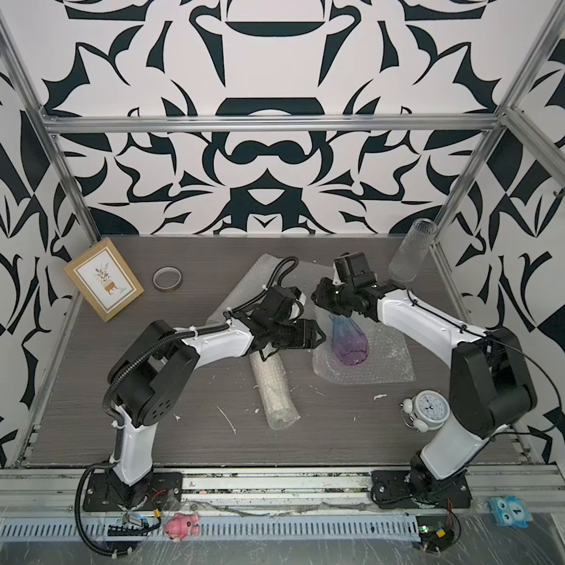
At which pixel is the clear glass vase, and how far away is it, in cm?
(406, 261), 109.0 cm
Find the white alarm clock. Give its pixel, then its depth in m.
(428, 410), 0.826 m
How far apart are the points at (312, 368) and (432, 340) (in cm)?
37.6
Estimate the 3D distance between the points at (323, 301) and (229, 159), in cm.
51.1
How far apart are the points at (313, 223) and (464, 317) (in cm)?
54.9
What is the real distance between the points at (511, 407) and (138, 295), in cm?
89.7
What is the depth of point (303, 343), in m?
0.796
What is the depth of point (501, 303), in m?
0.951
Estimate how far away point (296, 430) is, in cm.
83.2
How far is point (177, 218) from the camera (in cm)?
121.1
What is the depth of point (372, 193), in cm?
114.4
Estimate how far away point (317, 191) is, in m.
1.131
